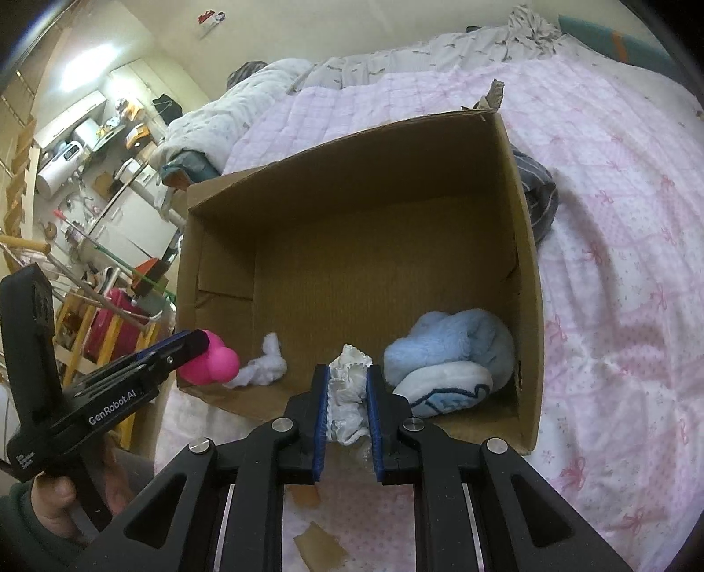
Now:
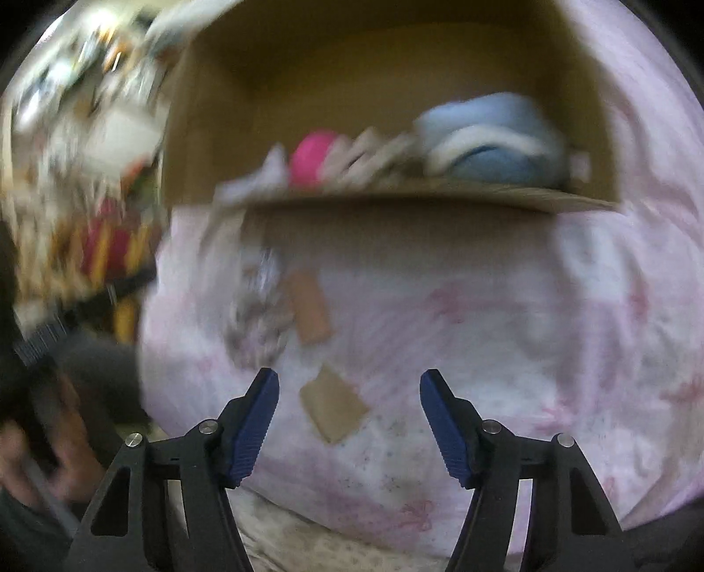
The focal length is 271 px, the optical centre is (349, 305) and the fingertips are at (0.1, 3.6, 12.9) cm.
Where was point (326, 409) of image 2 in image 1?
[313, 554]
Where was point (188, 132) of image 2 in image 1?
[196, 305]
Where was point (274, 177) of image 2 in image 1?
[270, 368]
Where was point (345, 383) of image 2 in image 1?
[329, 535]
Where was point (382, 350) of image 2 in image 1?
[357, 515]
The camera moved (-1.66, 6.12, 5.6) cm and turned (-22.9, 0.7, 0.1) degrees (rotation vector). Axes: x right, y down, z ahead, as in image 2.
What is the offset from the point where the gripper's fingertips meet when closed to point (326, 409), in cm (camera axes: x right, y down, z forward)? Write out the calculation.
Match in image 1: (313, 554)
Lens distortion: too large to triangulate
Estimated depth ≈ 16.6 cm
Right of the camera ≈ -1.5 cm
Down from the camera ≈ 6.7 cm
From the fingertips = (right, down, depth) − fingertips = (-1.5, 6.7, 16.6) − (0.1, 3.6, 12.9) = (-1.6, 3.1, 3.7) cm
Would closing now pinch that exact spot? no
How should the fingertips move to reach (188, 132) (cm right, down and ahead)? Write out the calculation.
Match in image 1: (196, 305)
Lens distortion: too large to triangulate
Estimated depth ≈ 16.8 cm
Right of the camera ≈ -14.0 cm
Down from the camera ≈ -14.9 cm
From the fingertips = (right, down, depth) − fingertips = (-14.0, -14.9, 16.8) − (0.1, 3.6, 12.9) = (-14.1, -18.5, 3.9) cm
Would closing now pinch that exact spot? no
